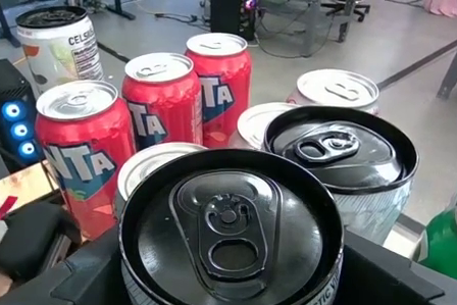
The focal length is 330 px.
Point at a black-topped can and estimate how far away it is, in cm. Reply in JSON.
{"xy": [231, 231], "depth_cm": 8.1}
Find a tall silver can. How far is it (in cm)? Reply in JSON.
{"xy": [328, 87], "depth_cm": 22.6}
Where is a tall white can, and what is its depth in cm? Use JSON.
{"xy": [56, 35], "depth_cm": 24.3}
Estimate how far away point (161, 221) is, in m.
0.086
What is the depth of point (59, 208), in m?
0.180
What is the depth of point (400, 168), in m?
0.125
